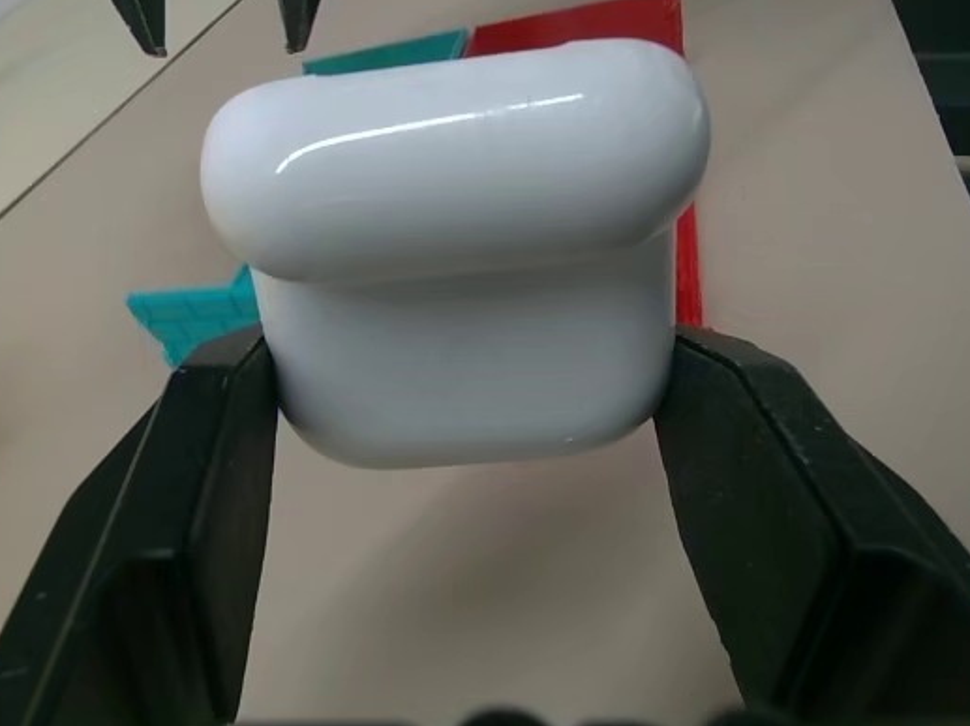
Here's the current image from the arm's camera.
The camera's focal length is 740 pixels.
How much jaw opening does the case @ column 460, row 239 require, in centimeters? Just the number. 4.7
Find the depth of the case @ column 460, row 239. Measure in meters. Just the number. 0.072
